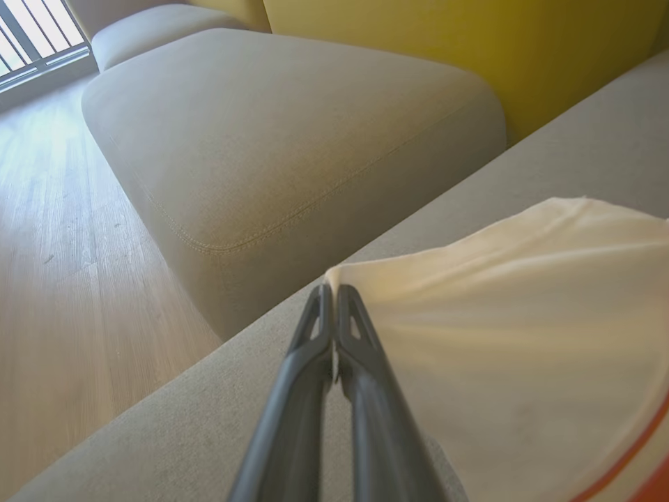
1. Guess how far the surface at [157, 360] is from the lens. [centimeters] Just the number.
69.1
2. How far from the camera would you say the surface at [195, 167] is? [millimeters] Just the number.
469
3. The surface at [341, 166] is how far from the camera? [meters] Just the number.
0.427
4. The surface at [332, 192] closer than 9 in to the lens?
nope
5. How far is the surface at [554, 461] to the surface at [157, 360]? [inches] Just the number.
28.0
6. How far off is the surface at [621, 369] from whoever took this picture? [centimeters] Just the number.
18.8
